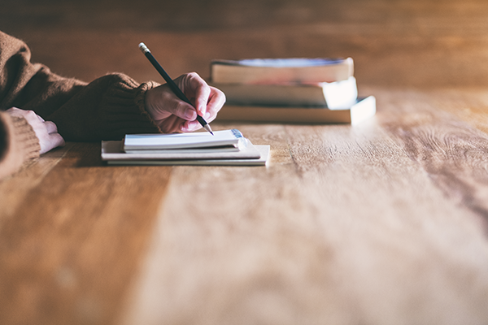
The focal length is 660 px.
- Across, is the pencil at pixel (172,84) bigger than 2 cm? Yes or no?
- No.
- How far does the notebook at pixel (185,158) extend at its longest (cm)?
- About 19.6 cm.
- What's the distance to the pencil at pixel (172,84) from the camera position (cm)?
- About 86.1 cm.
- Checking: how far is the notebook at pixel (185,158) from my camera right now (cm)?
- About 77.7 cm.
